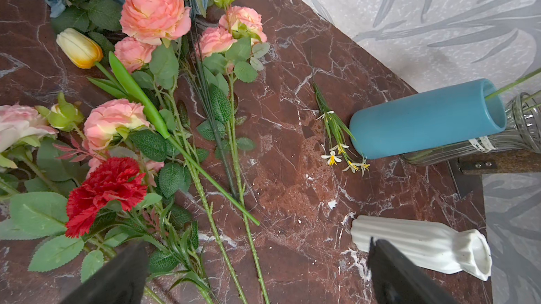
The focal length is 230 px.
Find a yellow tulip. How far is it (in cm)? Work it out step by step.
Position in the image: (80, 46)
Edges: (68, 58), (88, 38)
Apparent span = sqrt((88 - 68)^2 + (58 - 38)^2) = 28 px
True span ≈ 3.1 cm
Depth = focal length * true span / apparent span = 230 * 3.1 / 28 = 25.5 cm
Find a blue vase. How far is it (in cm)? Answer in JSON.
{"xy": [425, 118], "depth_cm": 35.7}
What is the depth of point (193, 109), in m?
0.347
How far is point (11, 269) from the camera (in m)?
0.227
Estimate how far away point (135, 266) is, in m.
0.087
